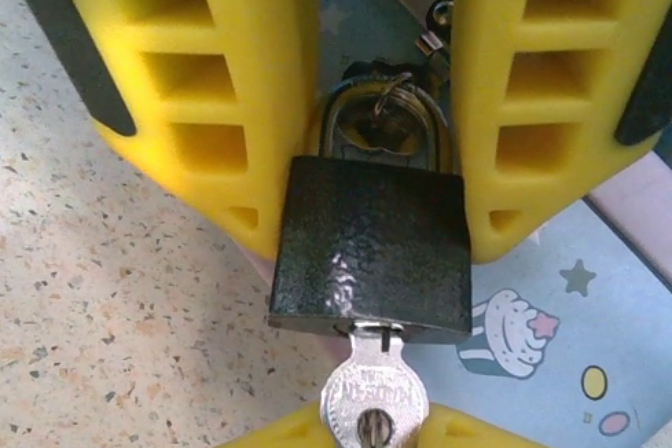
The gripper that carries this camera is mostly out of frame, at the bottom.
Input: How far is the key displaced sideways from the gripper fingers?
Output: Left by 0.1cm
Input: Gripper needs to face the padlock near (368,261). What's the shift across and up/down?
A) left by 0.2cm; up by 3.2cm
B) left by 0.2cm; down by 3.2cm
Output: A)
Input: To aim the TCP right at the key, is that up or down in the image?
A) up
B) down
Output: A)
